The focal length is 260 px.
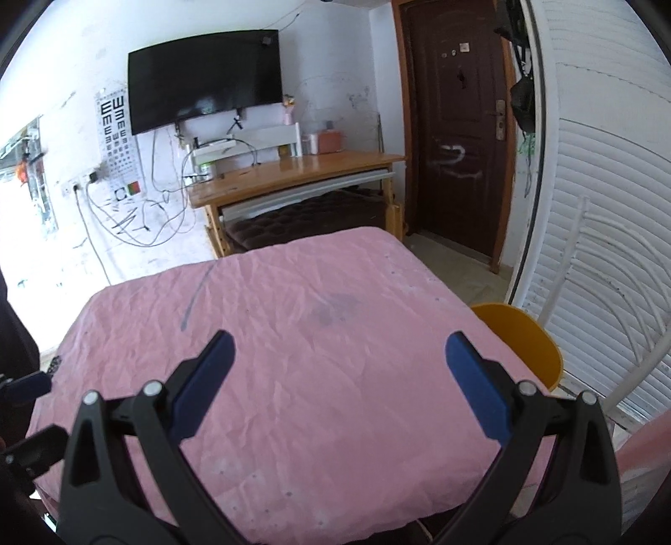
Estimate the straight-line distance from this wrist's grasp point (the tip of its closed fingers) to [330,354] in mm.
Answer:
98

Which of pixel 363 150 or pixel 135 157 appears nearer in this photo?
pixel 135 157

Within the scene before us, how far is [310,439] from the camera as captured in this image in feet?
0.480

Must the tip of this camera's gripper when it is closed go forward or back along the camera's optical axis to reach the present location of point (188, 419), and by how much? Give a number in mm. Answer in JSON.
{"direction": "back", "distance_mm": 69}

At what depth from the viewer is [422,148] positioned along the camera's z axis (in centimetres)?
178.6

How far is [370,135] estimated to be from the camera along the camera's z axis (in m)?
1.938

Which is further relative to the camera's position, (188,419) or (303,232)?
(303,232)

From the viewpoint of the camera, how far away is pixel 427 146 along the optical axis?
68.48 inches

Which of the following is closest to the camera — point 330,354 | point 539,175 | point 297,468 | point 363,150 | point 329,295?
point 297,468

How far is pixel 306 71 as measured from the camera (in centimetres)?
141.8

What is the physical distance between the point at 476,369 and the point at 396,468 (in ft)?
0.336

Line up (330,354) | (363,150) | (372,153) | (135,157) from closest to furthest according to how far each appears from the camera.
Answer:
(330,354) → (135,157) → (372,153) → (363,150)

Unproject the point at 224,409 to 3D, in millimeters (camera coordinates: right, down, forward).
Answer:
(-91, 114, 166)

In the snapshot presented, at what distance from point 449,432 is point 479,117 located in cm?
177.2

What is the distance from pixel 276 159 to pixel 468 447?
177.0cm

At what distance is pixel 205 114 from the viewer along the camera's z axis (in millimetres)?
1167

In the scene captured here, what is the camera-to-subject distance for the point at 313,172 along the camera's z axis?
1112 mm

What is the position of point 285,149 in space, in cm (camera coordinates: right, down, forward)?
(-37.2, -78.1, 160.5)

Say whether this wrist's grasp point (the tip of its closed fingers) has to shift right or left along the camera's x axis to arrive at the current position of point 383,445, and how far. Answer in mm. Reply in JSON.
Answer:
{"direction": "right", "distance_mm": 28}

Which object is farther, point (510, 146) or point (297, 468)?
point (510, 146)

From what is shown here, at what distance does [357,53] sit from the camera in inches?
60.75

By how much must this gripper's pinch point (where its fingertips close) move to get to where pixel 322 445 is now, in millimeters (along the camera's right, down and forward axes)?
(-13, 84, 13)

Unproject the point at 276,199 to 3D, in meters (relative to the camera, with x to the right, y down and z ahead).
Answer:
(-0.267, -0.273, 1.031)

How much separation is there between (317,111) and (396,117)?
64.6 cm

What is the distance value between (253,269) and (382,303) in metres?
0.193

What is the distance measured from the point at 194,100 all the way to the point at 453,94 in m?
1.651

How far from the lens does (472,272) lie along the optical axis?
160.0 cm
